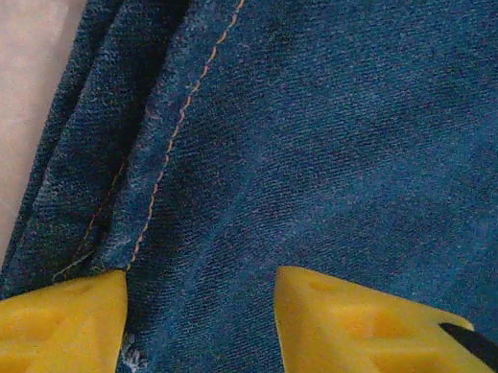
The lateral and vertical move bringing the gripper in line with the denim @ (282,92) is 1.9 cm to the right and 4.6 cm up.
Along the tool axis, the denim @ (282,92) sits beyond the tool tip by 1.2 cm.
